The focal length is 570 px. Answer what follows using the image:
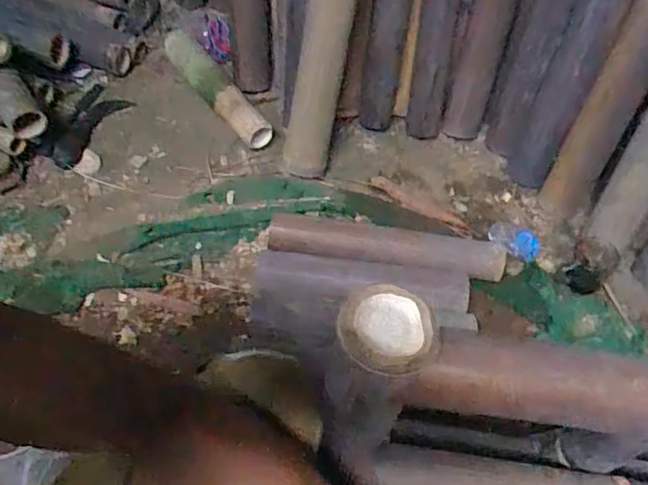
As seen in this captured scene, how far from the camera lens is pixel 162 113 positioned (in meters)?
1.121

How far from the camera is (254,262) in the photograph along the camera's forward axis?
93.1cm

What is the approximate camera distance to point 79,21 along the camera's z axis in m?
1.178

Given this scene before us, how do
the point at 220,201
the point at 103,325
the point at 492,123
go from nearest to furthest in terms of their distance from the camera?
the point at 103,325
the point at 220,201
the point at 492,123

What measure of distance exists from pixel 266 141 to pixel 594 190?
61.1 cm

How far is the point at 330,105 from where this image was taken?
3.895 ft

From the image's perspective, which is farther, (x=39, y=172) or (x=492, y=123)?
(x=492, y=123)

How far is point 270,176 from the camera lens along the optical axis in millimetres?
1050

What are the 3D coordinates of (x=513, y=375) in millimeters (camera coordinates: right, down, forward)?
(135, 95, 402)

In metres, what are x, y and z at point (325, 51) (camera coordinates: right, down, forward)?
(0.003, -0.398, 1.177)

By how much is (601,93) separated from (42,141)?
100.7cm

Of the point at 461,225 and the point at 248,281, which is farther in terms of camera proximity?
the point at 461,225

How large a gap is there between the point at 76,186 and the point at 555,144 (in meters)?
0.888

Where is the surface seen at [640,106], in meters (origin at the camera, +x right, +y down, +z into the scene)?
(0.533, -0.229, 0.948)

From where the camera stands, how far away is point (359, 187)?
1.052m

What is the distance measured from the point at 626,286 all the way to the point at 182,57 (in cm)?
95.3

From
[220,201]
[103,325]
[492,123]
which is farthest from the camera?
[492,123]

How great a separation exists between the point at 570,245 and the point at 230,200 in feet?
2.068

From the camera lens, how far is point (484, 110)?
113.8 centimetres

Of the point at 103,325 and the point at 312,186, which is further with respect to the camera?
the point at 312,186

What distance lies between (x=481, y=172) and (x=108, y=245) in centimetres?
73.5

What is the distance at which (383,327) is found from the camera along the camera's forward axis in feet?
1.270

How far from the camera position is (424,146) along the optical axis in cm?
113.2
